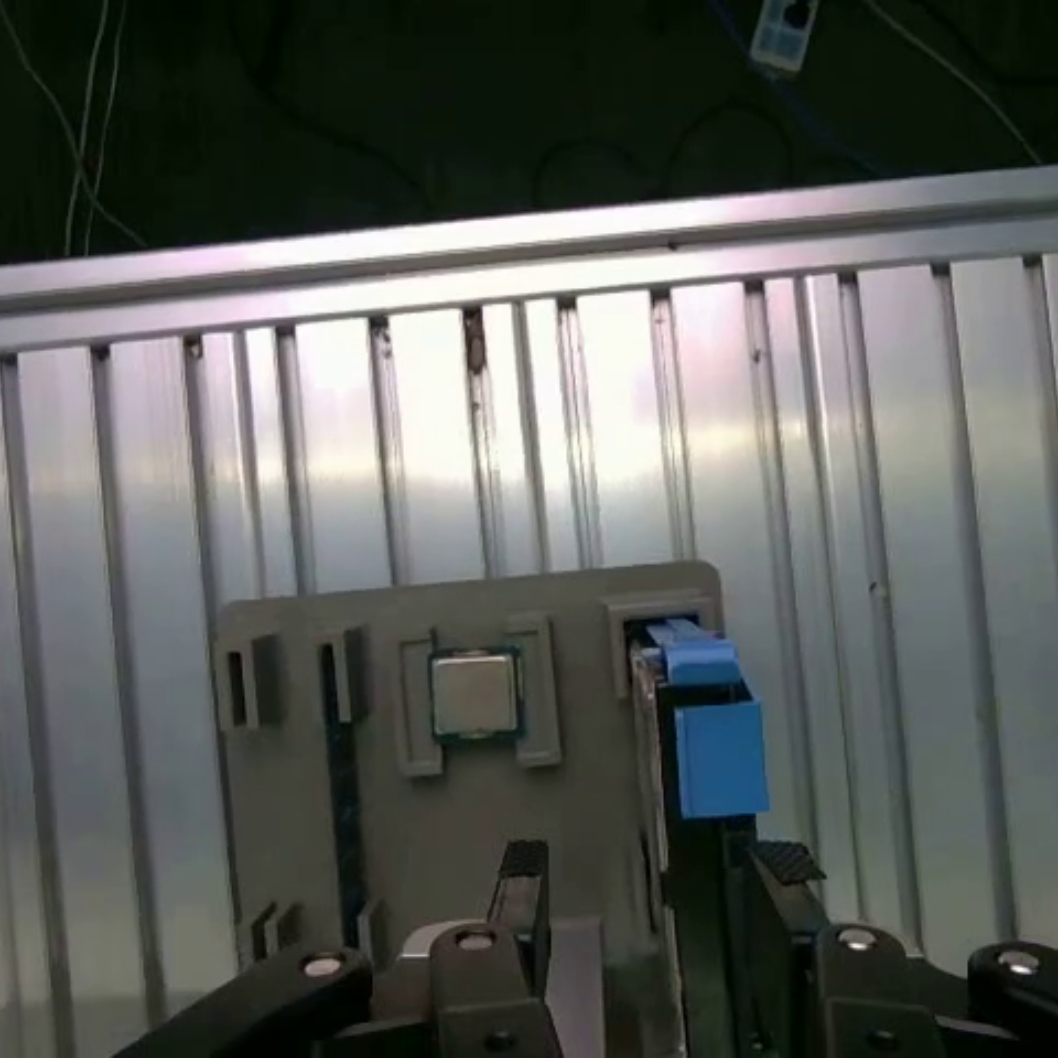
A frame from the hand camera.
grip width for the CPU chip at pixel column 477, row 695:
3.3 cm
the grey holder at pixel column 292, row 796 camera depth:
35.8 cm
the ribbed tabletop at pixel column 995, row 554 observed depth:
36.8 cm
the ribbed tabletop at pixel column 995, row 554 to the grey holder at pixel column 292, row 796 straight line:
31.0 cm
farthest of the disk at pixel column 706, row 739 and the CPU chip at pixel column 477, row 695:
the CPU chip
